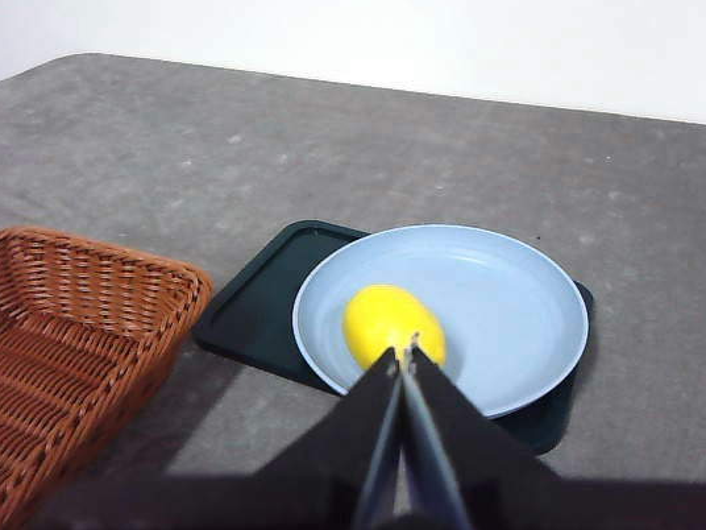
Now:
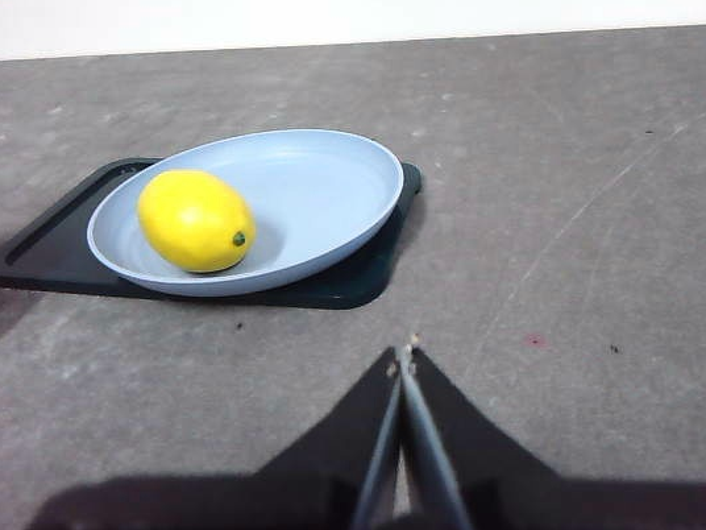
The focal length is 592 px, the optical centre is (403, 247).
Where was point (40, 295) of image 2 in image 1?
[239, 368]
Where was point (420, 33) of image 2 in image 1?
[585, 104]
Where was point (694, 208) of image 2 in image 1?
out of view
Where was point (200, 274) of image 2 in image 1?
hidden
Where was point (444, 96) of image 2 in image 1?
[611, 194]
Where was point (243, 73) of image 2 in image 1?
[406, 123]
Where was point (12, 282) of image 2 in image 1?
[215, 349]
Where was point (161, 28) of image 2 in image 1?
[331, 60]
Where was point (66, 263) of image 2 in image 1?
[262, 337]
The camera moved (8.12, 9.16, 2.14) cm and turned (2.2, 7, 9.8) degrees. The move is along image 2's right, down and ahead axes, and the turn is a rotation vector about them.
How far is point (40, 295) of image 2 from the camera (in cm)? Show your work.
Same point in image 1: (239, 368)
Lens distortion: small
With the camera's turn undone = (239, 368) rotated by (-2.2, -7, -9.8) degrees = (183, 431)
Disparity in x = 183 − 40 = 143 px
Pixels from centre = 183 − 403 = -220 px
Depth = (focal length × move right − pixels from centre × move ahead) ÷ disparity = (592 × 8.12 − (-220) × 2.14) ÷ 143 = (4807.04 − (-470.8)) ÷ 143 = 5277.84 ÷ 143 = 36.9 cm
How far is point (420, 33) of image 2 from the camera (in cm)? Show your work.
Same point in image 1: (585, 104)
Lens distortion: small
With the camera's turn undone = (585, 104) rotated by (-2.2, -7, -9.8) degrees = (484, 110)
Disparity in y = 110 − 33 = 77 px
Pixels from centre = 110 − 247 = -137 px
Depth = (focal length × move down − pixels from centre × move ahead) ÷ disparity = (592 × 9.16 − (-137) × 2.14) ÷ 77 = (5422.72 − (-293.18)) ÷ 77 = 5715.9 ÷ 77 = 74.2 cm
